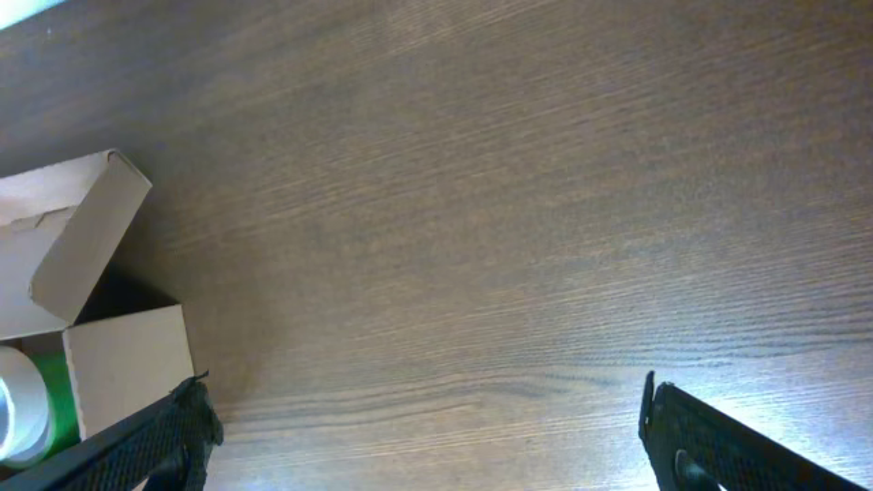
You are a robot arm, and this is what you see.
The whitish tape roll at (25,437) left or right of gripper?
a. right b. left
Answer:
b
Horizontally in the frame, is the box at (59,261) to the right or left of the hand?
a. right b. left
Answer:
b
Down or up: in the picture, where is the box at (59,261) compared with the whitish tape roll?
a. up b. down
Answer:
a
